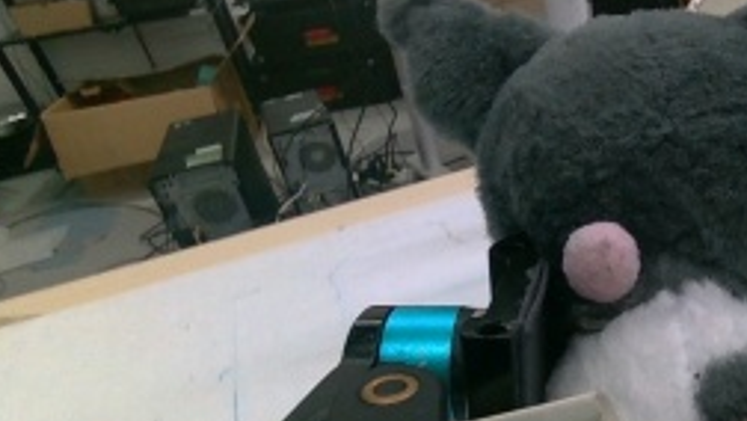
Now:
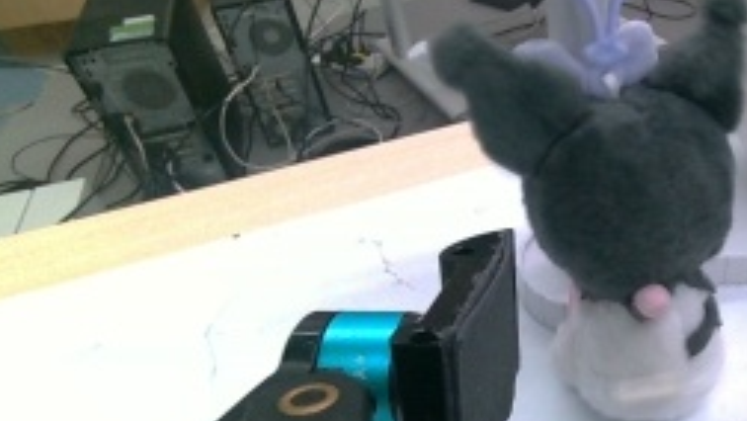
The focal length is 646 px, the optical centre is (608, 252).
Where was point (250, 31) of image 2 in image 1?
[300, 153]
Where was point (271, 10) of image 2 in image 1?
[318, 134]
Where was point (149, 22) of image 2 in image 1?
[217, 150]
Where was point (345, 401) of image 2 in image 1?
on the gripper
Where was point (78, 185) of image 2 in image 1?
hidden
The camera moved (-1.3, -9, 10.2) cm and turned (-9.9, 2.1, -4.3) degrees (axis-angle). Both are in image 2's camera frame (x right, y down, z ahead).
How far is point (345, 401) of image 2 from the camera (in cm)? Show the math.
Same point in image 1: it moves with the camera, so can't triangulate
Depth by eye ≈ 6.6 cm
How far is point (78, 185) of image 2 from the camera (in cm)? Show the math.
Same point in image 1: hidden, so can't triangulate
Depth by eye ≈ 116.5 cm
